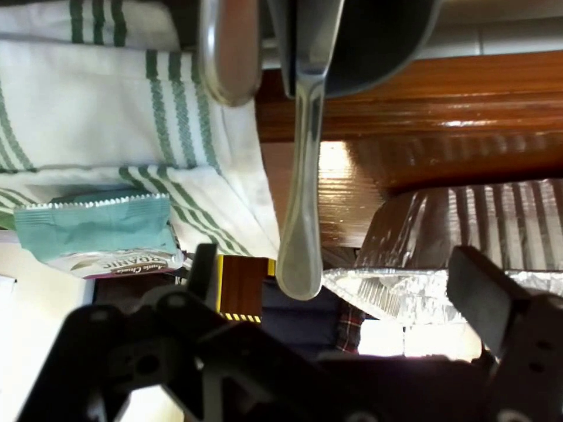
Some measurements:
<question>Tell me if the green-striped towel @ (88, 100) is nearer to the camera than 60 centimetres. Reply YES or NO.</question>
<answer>YES</answer>
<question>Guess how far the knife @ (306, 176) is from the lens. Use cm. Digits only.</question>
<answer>16.9</answer>
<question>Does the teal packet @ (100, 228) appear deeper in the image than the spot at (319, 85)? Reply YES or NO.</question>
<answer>YES</answer>
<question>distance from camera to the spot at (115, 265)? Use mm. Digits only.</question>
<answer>322</answer>
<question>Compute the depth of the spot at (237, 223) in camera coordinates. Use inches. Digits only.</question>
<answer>13.4</answer>
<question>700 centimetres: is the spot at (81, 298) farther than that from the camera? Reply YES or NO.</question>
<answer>NO</answer>
